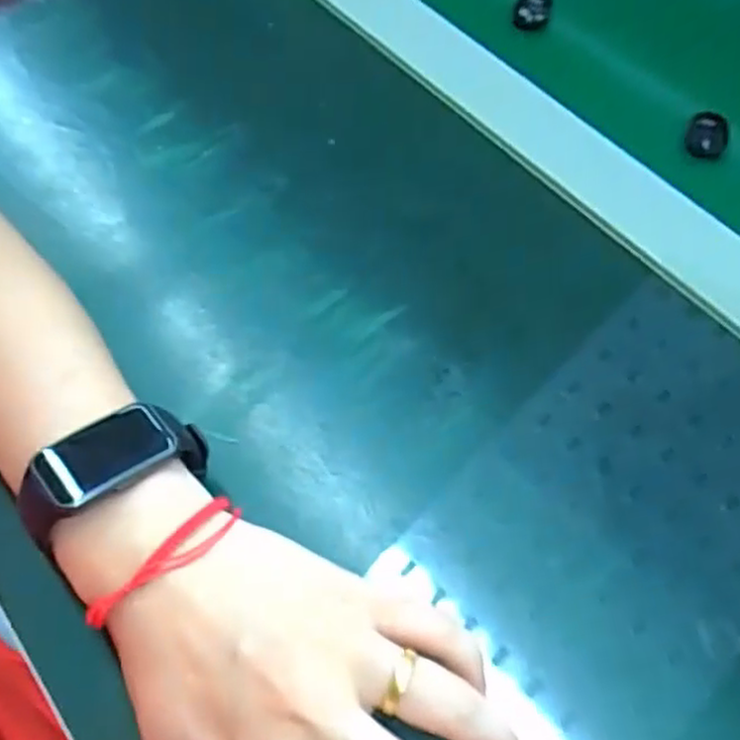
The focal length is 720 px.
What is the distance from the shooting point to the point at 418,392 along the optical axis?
0.301 meters

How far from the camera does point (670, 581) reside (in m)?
0.262

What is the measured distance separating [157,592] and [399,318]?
157 mm

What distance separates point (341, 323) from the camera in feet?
1.052

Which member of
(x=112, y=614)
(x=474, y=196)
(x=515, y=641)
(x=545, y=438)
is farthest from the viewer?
(x=474, y=196)

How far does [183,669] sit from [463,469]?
0.128m

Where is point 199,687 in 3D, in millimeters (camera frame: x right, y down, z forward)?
(-50, 93, 207)

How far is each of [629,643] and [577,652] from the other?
19 millimetres

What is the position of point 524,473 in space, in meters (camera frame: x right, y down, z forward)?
(0.061, 0.041, 0.282)

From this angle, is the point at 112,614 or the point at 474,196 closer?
the point at 112,614

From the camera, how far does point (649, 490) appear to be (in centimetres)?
28.0

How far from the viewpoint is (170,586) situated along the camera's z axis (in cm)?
22.1

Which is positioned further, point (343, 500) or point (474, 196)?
point (474, 196)

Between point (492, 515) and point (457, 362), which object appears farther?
point (457, 362)

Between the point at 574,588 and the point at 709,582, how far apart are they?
0.050 metres

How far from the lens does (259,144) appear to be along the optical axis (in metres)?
0.373

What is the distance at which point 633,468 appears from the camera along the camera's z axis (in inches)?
11.18

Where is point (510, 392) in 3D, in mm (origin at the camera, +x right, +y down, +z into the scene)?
(59, 10, 300)

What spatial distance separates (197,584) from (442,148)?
0.250 meters

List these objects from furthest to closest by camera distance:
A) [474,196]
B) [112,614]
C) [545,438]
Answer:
[474,196]
[545,438]
[112,614]

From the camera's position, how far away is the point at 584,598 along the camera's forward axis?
26.0cm

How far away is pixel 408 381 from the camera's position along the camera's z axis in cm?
30.3

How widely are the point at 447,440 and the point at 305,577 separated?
0.087 m
